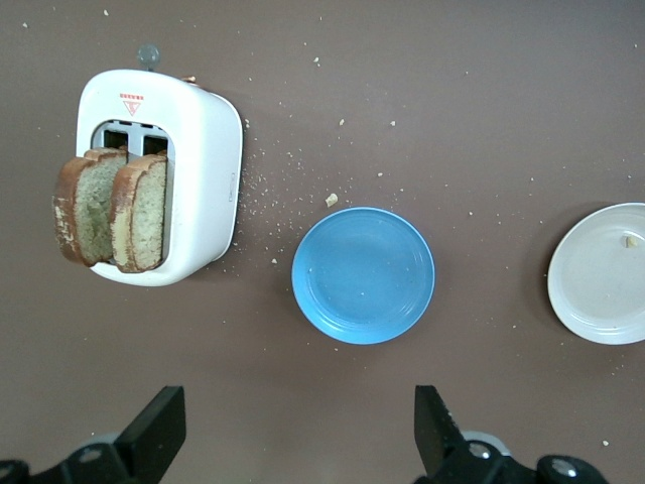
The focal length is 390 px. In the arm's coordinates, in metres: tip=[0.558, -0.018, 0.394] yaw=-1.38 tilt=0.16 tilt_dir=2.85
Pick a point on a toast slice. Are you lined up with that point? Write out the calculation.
Toast slice: at (84, 186)
Going straight down, the gripper lands at: (339, 226)
Offset right in the image ~ -0.214 m
Offset up in the image ~ 0.076 m
Image right, in the arm's axes = (cos(yaw), sin(yaw)) = (cos(-1.38), sin(-1.38)) = (0.190, -0.982)
Image up, in the arm's axes = (-sin(yaw), cos(yaw)) = (0.982, 0.190)
Move = offset right * image right + offset up * image up = -0.214 * (0.190, -0.982) + 0.076 * (0.982, 0.190) = (0.034, 0.225) m
Target = tip + move = (0.558, -0.018) + (0.034, 0.225) = (0.592, 0.207) m
Length of the move = sqrt(0.034**2 + 0.225**2) = 0.228 m
Lined up (within 0.02 m)? 0.228 >= 0.02, so no
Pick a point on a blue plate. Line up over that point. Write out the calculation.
Blue plate: at (364, 266)
Going straight down, the gripper lands at: (339, 226)
Offset right in the image ~ 0.034 m
Offset up in the image ~ -0.060 m
Image right, in the arm's axes = (cos(yaw), sin(yaw)) = (cos(-1.38), sin(-1.38)) = (0.190, -0.982)
Image up, in the arm's axes = (-sin(yaw), cos(yaw)) = (0.982, 0.190)
Move = offset right * image right + offset up * image up = 0.034 * (0.190, -0.982) + (-0.060) * (0.982, 0.190) = (-0.052, -0.045) m
Target = tip + move = (0.558, -0.018) + (-0.052, -0.045) = (0.506, -0.063) m
Length of the move = sqrt((-0.052)**2 + (-0.045)**2) = 0.069 m
Lined up before moving (within 0.02 m)? 0.069 >= 0.02, so no
